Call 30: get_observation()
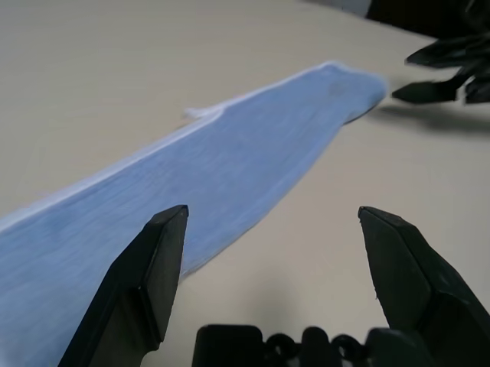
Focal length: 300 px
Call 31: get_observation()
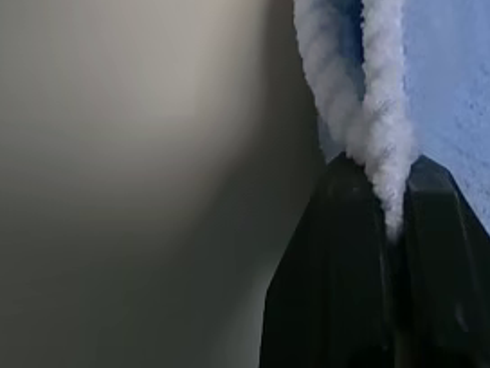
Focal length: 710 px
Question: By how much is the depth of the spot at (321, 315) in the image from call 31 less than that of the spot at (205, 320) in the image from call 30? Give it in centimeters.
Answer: 10.3 centimetres

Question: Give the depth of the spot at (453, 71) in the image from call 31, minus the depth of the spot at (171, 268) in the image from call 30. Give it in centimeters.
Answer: 4.4 centimetres

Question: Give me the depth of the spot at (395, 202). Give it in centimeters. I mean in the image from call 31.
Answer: 10.1 centimetres

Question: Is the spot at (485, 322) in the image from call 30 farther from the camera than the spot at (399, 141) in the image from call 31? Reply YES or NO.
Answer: NO

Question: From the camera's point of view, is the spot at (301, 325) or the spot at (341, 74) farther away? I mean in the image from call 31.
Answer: the spot at (341, 74)

